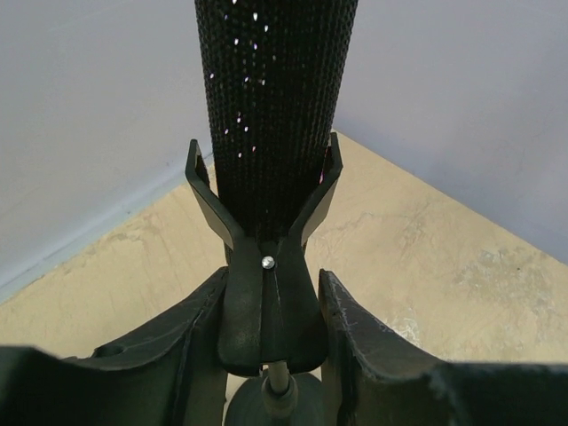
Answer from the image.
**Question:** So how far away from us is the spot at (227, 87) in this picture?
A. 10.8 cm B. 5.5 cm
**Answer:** A. 10.8 cm

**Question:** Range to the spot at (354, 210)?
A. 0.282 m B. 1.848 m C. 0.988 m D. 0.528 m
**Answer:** D. 0.528 m

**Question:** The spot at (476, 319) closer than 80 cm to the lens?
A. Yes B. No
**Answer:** A. Yes

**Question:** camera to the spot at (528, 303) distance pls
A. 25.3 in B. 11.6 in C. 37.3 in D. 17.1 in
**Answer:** D. 17.1 in

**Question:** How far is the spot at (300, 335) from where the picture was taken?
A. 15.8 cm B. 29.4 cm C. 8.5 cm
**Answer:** C. 8.5 cm

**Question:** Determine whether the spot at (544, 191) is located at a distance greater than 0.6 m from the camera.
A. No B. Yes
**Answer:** A. No

